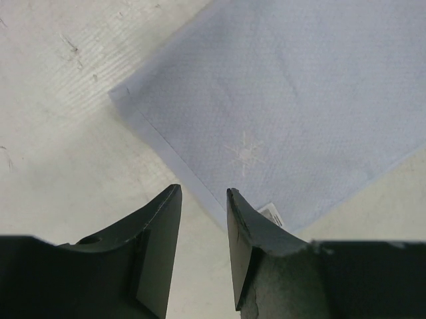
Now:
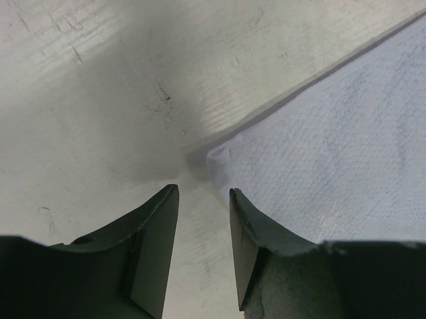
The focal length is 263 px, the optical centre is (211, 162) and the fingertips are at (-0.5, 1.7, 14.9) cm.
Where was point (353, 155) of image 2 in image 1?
[244, 88]
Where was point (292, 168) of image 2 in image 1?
[191, 103]
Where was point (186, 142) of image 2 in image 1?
[99, 85]
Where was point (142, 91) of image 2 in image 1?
[54, 44]
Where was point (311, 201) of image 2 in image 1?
[220, 134]
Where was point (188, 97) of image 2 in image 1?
[91, 47]
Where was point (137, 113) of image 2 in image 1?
[55, 63]
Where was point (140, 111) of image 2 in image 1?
[58, 61]
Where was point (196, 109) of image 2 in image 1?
[99, 56]
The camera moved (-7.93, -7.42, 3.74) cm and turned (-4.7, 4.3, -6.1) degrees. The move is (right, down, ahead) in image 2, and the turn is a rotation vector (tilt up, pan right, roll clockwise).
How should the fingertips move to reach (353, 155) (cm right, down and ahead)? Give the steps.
Same point in image 1: (244, 88)
Lens distortion: small
Corrected for the turn = (244, 88) rotated by (4.7, -4.3, 6.1) degrees = (234, 68)
Shift in x = 234 - 353 = -119 px
Pixels from centre = 234 - 211 = 23 px
Depth = (focal length × move right - pixels from centre × move ahead) / shift = (263 × (-7.93) - 23 × 3.74) / (-119) = (-2085.59 - 86.02) / (-119) = -2171.61 / (-119) = 18.2 cm
Right of the camera = (x - centre x) × depth / focal length = (353 - 211) × 18.2 / 263 = 9.8 cm
Down from the camera = (y - centre y) × depth / focal length = (155 - 162) × 18.2 / 263 = -0.5 cm
Offset = (right, down, depth) - fingertips = (9.8, -0.5, 18.2) - (-0.5, 1.7, 14.9) = (10.3, -2.2, 3.3) cm
Between the fingers? no
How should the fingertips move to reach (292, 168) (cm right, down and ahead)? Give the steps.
Same point in image 1: (191, 103)
Lens distortion: small
Corrected for the turn = (191, 103) rotated by (4.7, -4.3, 6.1) degrees = (178, 76)
Shift in x = 178 - 292 = -114 px
Pixels from centre = 178 - 211 = -33 px
Depth = (focal length × move right - pixels from centre × move ahead) / shift = (263 × (-7.93) - (-33) × 3.74) / (-114) = (-2085.59 - (-123.42)) / (-114) = -1962.17 / (-114) = 17.2 cm
Right of the camera = (x - centre x) × depth / focal length = (292 - 211) × 17.2 / 263 = 5.3 cm
Down from the camera = (y - centre y) × depth / focal length = (168 - 162) × 17.2 / 263 = 0.4 cm
Offset = (right, down, depth) - fingertips = (5.3, 0.4, 17.2) - (-0.5, 1.7, 14.9) = (5.8, -1.3, 2.3) cm
Between the fingers? no
